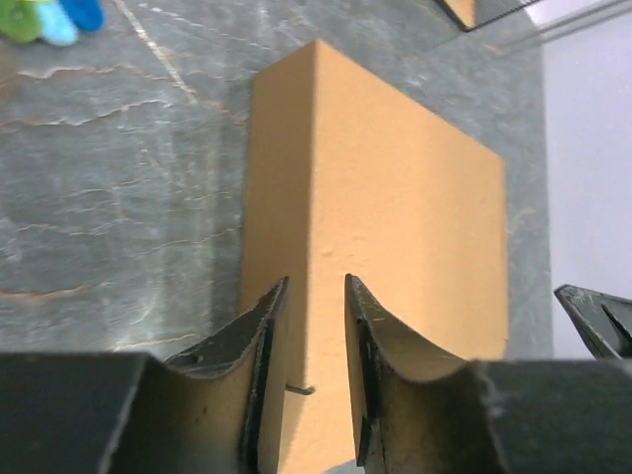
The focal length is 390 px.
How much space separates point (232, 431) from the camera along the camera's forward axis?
0.056 m

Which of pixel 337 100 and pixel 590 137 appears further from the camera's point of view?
pixel 590 137

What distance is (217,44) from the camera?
23.2 cm

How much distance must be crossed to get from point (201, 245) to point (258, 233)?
1.27 inches

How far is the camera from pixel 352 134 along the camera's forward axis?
222 mm

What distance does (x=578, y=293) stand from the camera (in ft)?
1.141

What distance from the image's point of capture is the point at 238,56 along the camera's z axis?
0.242m

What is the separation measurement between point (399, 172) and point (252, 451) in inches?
8.23

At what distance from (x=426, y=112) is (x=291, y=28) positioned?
114 mm

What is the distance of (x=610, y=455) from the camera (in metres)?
0.028

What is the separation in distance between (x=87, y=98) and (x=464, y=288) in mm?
277

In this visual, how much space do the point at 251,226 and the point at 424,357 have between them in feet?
0.558

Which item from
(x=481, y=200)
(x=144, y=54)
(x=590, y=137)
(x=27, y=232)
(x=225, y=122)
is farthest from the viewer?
(x=590, y=137)

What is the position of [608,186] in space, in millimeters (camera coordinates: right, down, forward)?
(520, -90, 679)

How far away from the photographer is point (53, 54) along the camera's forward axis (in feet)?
0.566

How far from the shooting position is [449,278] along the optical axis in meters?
0.290

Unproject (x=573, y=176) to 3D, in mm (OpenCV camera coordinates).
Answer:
(483, -113, 717)

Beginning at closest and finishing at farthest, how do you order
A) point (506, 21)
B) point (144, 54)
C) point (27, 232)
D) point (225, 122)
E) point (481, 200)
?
point (27, 232) → point (144, 54) → point (225, 122) → point (481, 200) → point (506, 21)

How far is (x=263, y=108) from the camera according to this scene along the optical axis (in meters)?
0.236

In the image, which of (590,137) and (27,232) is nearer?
(27,232)

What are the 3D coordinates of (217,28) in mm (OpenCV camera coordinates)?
(-59, -125, 233)

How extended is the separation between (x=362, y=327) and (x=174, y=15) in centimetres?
20.7

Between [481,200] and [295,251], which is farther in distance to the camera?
[481,200]
